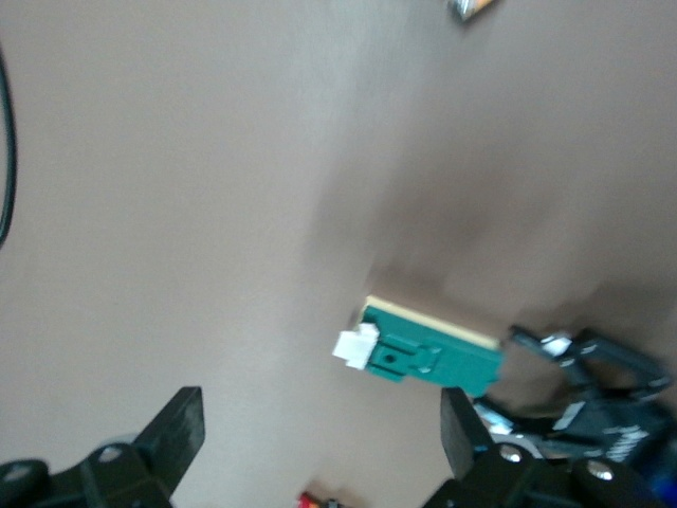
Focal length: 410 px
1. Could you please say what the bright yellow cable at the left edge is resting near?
The cable at the left edge is actually dark rather than bright yellow, and nothing else is close to it.
2. Looking at this photo, what's the depth of the point near (428, 355)? Measure in inches.
12.7
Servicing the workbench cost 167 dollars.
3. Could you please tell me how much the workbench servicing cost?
167 dollars
4. Say the depth of the surface at (374, 415). Measure in inches.
15.6
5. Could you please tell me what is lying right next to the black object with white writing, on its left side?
A teal block with a white end
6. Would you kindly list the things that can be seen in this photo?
There is a teal block with a cream edge and a white end, a black object with white writing, a dark cable, black gripper fingers, and small partly visible objects at the top and bottom edges.
